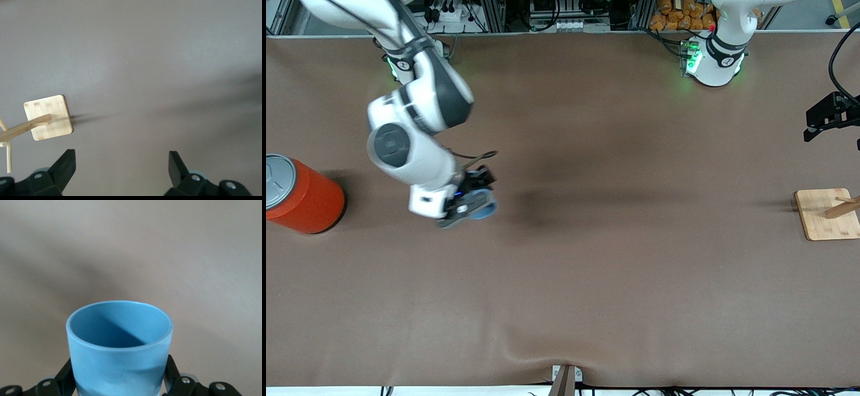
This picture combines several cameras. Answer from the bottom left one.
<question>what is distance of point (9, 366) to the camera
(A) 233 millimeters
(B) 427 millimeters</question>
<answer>B</answer>
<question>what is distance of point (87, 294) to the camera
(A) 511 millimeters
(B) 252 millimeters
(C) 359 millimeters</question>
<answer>C</answer>
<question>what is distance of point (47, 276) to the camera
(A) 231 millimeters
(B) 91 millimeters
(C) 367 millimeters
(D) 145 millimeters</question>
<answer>C</answer>
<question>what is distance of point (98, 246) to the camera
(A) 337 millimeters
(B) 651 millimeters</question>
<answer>A</answer>
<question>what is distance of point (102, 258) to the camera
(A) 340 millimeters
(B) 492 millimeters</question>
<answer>A</answer>
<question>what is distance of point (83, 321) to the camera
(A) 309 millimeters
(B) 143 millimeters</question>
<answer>B</answer>
